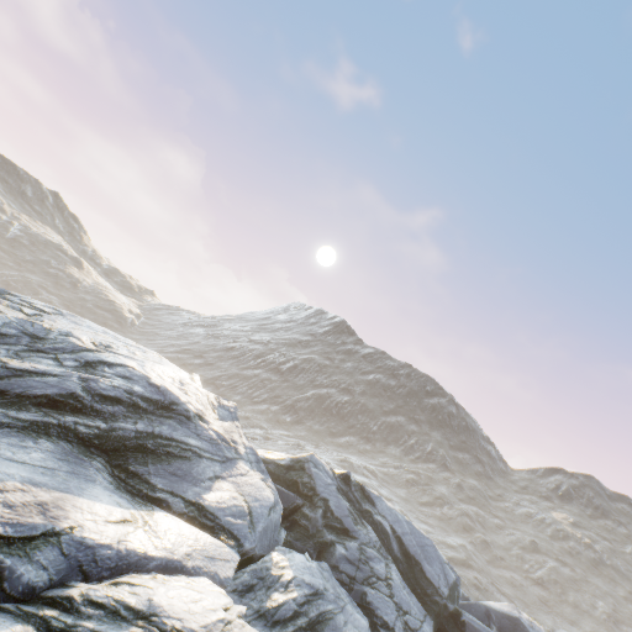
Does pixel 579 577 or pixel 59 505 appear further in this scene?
pixel 579 577

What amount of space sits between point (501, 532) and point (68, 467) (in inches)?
3067

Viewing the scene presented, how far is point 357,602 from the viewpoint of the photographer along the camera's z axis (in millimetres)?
17451

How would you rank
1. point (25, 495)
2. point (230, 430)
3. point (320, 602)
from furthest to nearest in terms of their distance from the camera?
point (230, 430) > point (320, 602) > point (25, 495)

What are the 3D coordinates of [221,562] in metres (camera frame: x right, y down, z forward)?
(-2.83, 7.50, 11.57)

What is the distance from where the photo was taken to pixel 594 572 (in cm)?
6631

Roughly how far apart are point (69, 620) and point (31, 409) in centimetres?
725

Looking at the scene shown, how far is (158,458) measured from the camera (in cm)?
1477

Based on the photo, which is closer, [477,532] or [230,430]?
[230,430]

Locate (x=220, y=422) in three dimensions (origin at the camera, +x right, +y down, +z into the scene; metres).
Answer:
(-4.79, 5.53, 19.73)

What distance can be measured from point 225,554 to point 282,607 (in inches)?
136

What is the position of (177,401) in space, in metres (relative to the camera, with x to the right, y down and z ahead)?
(-6.01, 3.87, 17.13)

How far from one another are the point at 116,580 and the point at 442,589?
2001cm

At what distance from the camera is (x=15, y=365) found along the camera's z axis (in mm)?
13265

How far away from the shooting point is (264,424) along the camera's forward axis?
78064mm

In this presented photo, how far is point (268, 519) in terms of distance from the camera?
51.9 ft

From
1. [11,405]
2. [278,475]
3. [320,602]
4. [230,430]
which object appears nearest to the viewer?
[11,405]

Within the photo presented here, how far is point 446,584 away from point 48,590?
22.0 metres

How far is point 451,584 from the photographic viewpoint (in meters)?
22.5

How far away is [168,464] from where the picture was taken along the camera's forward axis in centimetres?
1481

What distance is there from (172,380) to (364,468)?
57.0 m

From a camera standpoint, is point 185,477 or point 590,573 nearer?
point 185,477

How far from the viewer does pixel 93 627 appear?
718cm
